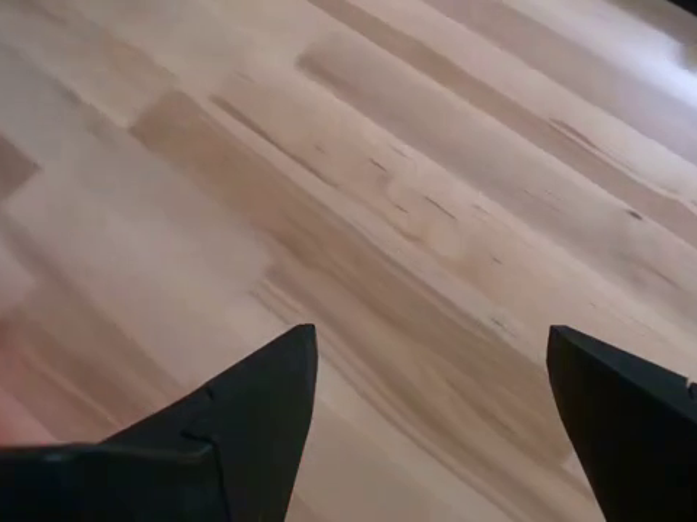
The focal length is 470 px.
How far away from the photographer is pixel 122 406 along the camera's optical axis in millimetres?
229

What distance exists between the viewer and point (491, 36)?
0.278 metres

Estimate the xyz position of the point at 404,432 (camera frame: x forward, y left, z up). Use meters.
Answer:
(0.214, -0.026, -0.079)

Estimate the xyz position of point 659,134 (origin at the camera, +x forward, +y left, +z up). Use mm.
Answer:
(249, -177, 72)

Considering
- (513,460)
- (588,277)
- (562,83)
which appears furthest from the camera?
(562,83)

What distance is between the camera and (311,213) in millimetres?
252

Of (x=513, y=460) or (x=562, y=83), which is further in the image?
(x=562, y=83)

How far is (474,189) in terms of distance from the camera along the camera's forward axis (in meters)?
0.248

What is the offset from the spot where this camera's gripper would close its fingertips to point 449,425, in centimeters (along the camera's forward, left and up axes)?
(10.5, -2.5, -5.7)

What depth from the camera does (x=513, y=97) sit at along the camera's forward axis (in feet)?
0.866

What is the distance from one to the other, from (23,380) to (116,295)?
5.6 cm

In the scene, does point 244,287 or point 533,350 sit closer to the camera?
point 533,350

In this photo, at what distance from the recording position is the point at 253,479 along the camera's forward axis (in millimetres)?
72

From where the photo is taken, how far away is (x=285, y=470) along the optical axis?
0.086 meters

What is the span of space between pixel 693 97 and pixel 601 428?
0.267m

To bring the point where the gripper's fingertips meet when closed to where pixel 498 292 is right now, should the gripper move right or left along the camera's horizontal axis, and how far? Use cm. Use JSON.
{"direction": "right", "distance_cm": 5.4}

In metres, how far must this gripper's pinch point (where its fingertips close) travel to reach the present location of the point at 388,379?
0.120

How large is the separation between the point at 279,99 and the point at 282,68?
0.022 m

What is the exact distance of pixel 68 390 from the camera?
0.234 metres

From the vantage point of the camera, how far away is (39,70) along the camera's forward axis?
0.295 meters

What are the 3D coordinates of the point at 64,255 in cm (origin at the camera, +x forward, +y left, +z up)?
(25.6, 14.5, 0.3)

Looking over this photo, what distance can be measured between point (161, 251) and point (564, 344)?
8.37 inches

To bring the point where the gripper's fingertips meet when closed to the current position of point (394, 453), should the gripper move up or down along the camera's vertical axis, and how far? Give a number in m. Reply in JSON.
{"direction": "down", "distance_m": 0.069}

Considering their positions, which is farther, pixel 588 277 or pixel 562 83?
pixel 562 83

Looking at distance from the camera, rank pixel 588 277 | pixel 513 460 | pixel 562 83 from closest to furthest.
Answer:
pixel 513 460, pixel 588 277, pixel 562 83

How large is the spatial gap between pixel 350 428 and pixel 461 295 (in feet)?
0.271

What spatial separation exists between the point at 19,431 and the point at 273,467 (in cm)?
20.7
